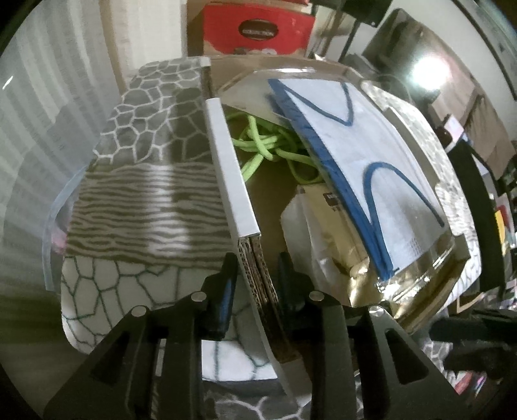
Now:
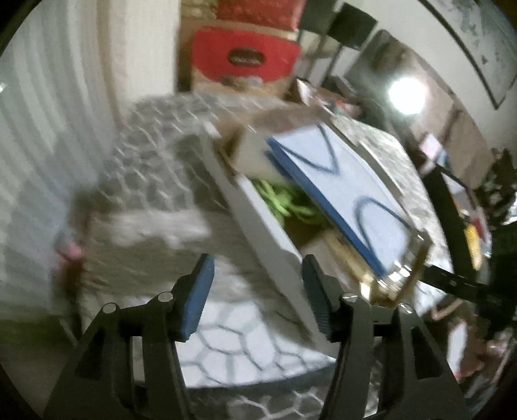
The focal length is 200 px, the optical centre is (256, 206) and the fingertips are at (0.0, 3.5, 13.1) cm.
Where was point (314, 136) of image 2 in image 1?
[332, 87]
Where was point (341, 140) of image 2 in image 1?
[366, 100]
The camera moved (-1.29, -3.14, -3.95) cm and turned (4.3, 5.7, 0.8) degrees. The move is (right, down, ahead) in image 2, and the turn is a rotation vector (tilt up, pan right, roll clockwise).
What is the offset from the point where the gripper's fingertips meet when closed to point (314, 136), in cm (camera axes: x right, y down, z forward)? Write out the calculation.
Same point in image 1: (332, 87)
Lens distortion: too large to triangulate
Depth ≈ 22.5 cm
Right of the camera ≈ 7.0 cm
Down from the camera ≈ -8.5 cm
Offset = (right, down, depth) − fingertips = (7.0, -8.5, 22.5) − (0.0, 3.5, 13.1) = (7.0, -12.0, 9.4) cm
Between the fingers? no
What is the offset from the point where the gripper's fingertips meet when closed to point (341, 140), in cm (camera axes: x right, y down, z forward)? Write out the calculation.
Same point in image 1: (366, 100)
Lens distortion: too large to triangulate
Depth ≈ 23.5 cm
Right of the camera ≈ 11.0 cm
Down from the camera ≈ -8.6 cm
Offset = (right, down, depth) − fingertips = (11.0, -8.6, 23.5) − (0.0, 3.5, 13.1) = (11.0, -12.1, 10.4) cm
Between the fingers? no
